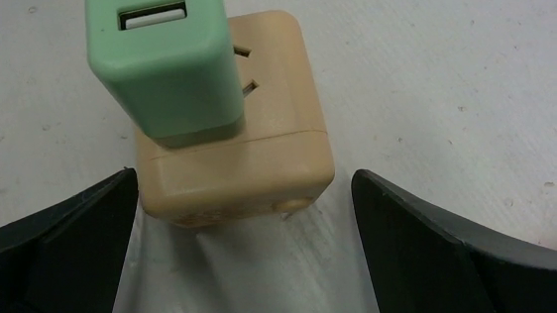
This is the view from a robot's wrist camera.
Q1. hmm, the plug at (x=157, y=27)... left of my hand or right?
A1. left

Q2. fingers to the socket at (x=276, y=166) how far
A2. about 4.6 cm

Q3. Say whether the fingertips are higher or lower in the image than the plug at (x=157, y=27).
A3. lower

